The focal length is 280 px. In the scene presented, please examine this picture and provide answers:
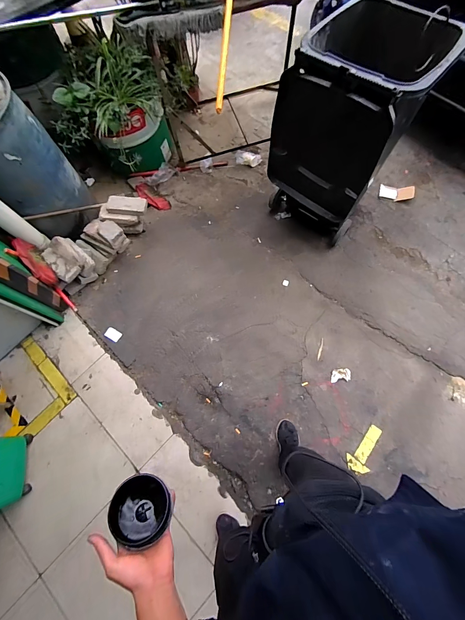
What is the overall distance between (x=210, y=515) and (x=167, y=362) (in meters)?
0.788

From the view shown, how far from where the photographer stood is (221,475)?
4.655 ft

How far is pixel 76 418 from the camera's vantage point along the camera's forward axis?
152.6 cm

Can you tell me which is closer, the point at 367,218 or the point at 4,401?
the point at 4,401

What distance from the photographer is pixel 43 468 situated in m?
1.430

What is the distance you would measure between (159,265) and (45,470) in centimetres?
129.6

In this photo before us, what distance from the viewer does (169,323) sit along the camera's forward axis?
176.0 cm

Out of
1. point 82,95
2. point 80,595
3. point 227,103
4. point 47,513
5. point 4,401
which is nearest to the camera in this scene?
point 80,595

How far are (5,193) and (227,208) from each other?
1.358 meters

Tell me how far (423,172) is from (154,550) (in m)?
2.801

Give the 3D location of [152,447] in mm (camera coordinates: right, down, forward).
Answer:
(-411, 701, 1445)

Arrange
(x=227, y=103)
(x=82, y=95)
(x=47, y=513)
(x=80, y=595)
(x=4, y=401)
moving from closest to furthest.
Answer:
(x=80, y=595)
(x=47, y=513)
(x=4, y=401)
(x=82, y=95)
(x=227, y=103)

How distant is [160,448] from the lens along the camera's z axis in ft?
4.724

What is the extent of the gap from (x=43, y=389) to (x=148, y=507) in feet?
4.519

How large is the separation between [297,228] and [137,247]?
1.161 meters

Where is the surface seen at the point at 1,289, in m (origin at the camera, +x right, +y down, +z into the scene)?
(-1.084, -0.096, 1.328)

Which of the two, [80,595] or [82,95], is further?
[82,95]

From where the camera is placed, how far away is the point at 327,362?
168.0cm

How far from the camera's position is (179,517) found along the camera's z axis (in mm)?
1296

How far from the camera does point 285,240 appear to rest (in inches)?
80.50

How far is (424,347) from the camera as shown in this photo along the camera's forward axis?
5.688 feet

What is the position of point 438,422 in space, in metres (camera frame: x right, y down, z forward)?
(1.128, 0.615, 1.552)

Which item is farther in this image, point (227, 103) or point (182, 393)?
point (227, 103)
